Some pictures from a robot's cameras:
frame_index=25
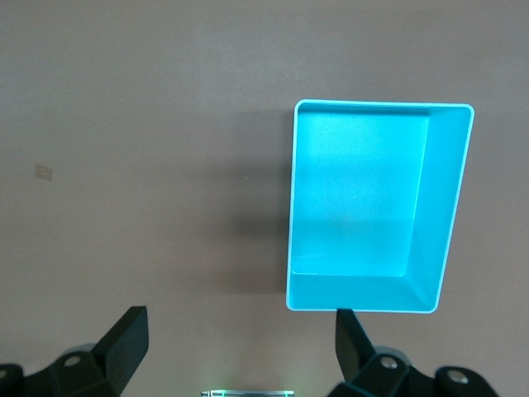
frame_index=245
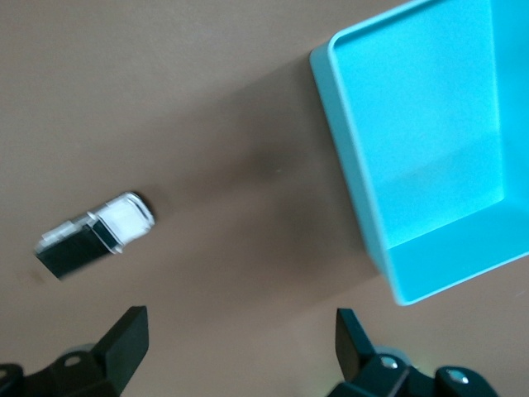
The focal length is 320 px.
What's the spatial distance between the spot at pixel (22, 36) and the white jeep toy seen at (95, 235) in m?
0.214

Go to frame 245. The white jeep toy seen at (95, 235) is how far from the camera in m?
0.361

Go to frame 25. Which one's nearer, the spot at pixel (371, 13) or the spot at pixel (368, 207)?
spot at pixel (371, 13)

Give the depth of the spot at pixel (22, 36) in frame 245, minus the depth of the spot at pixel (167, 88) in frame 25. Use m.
-0.196

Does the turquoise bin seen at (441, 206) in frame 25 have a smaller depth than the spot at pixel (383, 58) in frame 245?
No.

